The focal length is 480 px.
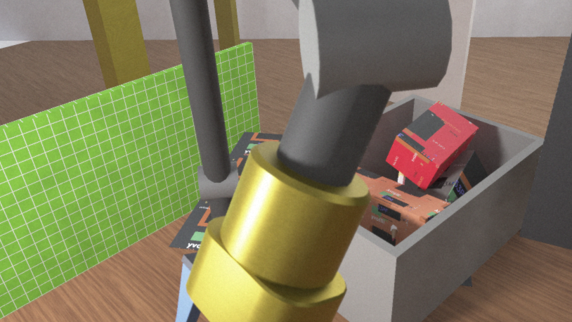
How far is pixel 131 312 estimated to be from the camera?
72.7 centimetres

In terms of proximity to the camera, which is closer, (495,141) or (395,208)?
(395,208)

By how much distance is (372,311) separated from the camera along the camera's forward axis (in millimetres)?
631

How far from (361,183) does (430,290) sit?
0.462m

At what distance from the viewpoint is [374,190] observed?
2.418 ft

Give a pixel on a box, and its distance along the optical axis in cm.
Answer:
(431, 144), 73.1 cm

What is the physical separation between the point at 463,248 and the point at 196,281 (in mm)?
518

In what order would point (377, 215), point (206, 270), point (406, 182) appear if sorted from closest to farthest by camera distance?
1. point (206, 270)
2. point (377, 215)
3. point (406, 182)

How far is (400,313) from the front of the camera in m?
0.618

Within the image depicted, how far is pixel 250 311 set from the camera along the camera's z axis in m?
0.237

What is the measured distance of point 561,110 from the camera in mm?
552

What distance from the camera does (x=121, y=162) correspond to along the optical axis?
118.2cm

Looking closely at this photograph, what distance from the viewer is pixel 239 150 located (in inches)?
43.81

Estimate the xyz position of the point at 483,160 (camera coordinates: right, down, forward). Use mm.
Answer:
(349, -1, 845)

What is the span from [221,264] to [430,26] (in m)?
0.154

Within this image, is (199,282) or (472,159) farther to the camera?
(472,159)

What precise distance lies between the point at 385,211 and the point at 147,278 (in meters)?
0.396

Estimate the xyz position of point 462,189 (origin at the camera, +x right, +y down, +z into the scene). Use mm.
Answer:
(276, 45, 749)
